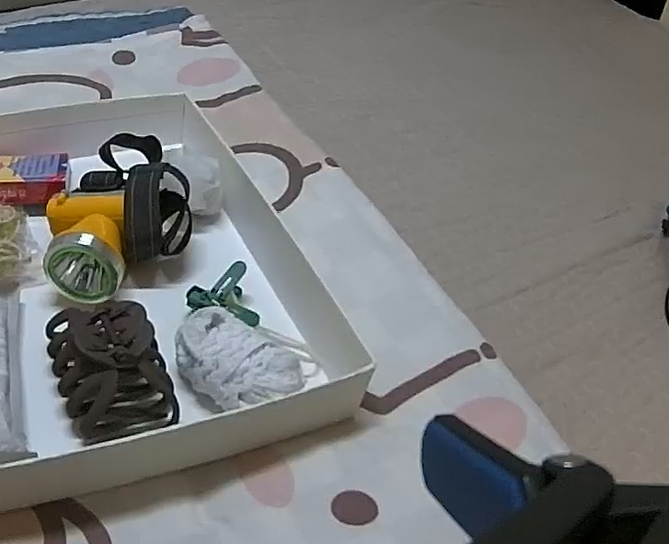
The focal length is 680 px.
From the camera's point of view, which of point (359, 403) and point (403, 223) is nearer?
point (359, 403)

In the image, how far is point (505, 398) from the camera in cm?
42.7

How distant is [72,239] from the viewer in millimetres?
399

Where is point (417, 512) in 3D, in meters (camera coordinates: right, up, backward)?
(0.049, -0.132, -0.364)

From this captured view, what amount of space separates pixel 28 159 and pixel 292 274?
23.5 cm

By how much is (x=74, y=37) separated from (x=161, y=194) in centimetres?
36.7

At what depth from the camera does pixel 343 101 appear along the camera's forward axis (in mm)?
715

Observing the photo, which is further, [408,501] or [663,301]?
[663,301]

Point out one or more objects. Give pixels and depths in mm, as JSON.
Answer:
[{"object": "red box", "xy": [8, 178], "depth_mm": 468}, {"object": "yellow headlamp", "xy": [100, 234], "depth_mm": 420}, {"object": "small green clip", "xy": [220, 289], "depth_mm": 441}]

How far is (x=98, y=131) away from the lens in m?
0.546

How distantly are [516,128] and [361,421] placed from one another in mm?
467

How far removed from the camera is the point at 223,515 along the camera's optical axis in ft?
1.143

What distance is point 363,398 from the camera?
42.0 cm

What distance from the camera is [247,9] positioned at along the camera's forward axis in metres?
0.848

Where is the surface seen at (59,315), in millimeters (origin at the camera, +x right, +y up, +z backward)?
(-160, -26, -380)

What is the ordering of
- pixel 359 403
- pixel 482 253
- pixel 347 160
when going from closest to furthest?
pixel 359 403
pixel 482 253
pixel 347 160

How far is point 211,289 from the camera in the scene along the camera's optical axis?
468mm

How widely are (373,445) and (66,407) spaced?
176 mm
